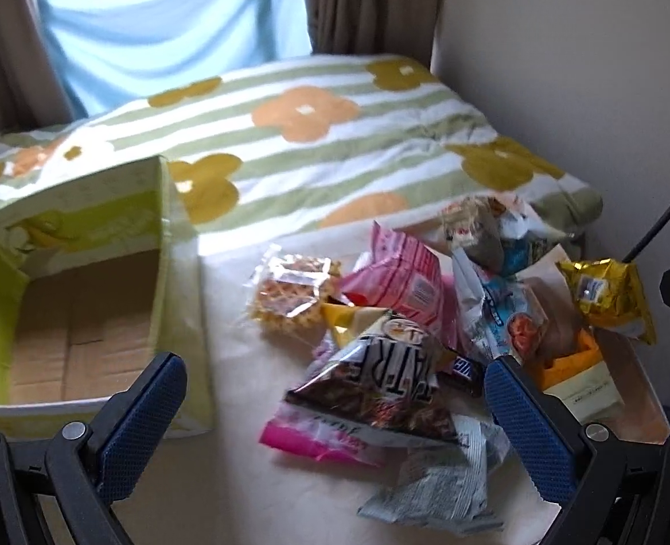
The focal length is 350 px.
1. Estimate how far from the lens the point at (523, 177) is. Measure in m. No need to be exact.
0.62m
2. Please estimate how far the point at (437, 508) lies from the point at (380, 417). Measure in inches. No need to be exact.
3in
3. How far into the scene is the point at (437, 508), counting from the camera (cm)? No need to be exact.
18cm
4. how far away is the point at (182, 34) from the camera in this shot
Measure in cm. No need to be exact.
101cm
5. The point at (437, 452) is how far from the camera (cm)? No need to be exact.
20cm
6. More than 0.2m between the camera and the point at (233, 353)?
Yes
